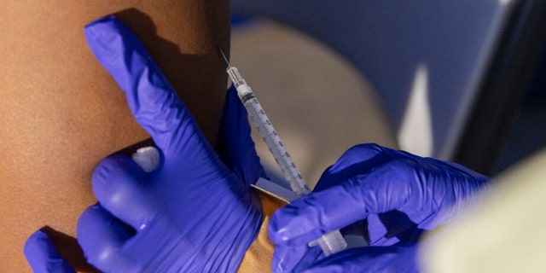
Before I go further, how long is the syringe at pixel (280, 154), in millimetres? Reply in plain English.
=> A ruler laid along the syringe at pixel (280, 154) would read about 115 mm.
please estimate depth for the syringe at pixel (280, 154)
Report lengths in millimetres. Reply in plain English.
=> The syringe at pixel (280, 154) has a depth from the camera of 432 mm.
